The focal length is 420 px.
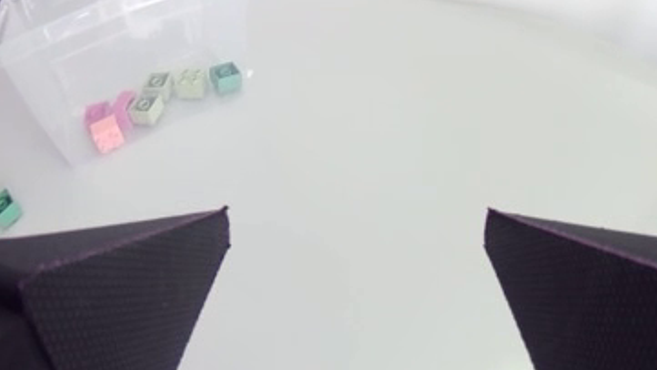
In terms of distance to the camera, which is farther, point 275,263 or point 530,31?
point 530,31

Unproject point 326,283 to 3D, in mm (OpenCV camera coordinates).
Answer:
(-2, 80, 331)

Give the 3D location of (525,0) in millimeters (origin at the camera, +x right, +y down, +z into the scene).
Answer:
(349, -318, 621)

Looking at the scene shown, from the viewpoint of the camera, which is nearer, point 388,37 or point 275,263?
point 275,263

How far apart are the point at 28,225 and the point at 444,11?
25.92 inches

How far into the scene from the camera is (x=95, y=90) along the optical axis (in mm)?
351

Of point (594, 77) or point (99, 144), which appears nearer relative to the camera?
point (99, 144)

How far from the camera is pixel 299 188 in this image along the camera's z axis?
39.3cm

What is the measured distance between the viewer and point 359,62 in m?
0.520

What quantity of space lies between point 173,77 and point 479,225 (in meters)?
0.335

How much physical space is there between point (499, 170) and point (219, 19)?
12.64 inches

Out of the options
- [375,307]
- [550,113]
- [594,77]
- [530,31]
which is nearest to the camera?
[375,307]

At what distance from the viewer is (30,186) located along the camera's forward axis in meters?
0.393

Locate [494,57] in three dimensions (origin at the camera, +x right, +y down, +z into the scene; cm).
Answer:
(23.2, -17.4, 52.6)

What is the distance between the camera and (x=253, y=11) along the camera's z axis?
0.617m

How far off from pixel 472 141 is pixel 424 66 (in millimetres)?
142

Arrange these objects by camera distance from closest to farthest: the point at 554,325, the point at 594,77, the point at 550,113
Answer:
the point at 554,325 → the point at 550,113 → the point at 594,77

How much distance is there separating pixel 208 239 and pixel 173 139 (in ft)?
1.234

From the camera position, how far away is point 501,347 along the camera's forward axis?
28.6cm

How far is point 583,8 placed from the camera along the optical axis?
0.600 metres

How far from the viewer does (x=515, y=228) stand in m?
0.088

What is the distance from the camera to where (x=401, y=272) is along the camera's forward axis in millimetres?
335

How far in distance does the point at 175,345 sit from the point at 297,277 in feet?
0.846
